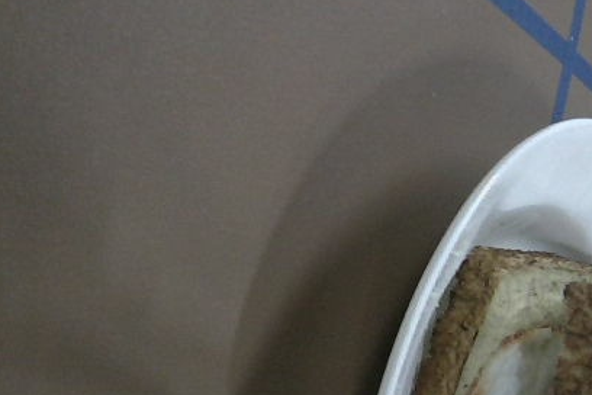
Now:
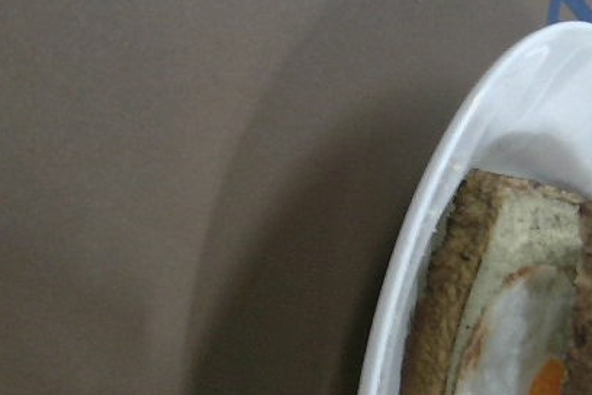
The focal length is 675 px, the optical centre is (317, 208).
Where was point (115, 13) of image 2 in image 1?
[175, 145]
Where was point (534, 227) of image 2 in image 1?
[532, 293]
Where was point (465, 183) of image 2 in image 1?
[467, 262]
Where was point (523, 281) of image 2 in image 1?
[518, 343]
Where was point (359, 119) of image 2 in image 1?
[375, 205]
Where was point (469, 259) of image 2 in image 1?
[468, 329]
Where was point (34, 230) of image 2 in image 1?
[106, 322]
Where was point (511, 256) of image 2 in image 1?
[508, 321]
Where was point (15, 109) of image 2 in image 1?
[96, 230]
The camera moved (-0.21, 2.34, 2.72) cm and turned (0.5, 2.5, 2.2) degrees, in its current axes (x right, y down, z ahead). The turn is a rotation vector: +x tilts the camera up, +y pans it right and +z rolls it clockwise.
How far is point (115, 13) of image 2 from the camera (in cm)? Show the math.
Same point in image 1: (175, 145)
Lens distortion: small
Corrected for the turn = (175, 145) rotated by (-0.5, -2.5, -2.2) degrees = (142, 156)
Shift in y = 156 - 13 = 143 px
Pixels from centre = 156 - 208 = -52 px
Depth = (focal length * move down - pixels from centre * move ahead) / shift = (675 * 2.34 - (-52) * 2.72) / 143 = (1579.5 - (-141.44)) / 143 = 1720.94 / 143 = 12.0 cm
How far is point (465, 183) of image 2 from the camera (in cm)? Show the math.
Same point in image 1: (467, 262)
Lens distortion: small
Corrected for the turn = (467, 262) rotated by (-0.5, -2.5, -2.2) degrees = (439, 262)
Shift in y = 262 - 183 = 79 px
Pixels from centre = 262 - 208 = 54 px
Depth = (focal length * move down - pixels from centre * move ahead) / shift = (675 * 2.34 - 54 * 2.72) / 79 = (1579.5 - 146.88) / 79 = 1432.62 / 79 = 18.1 cm
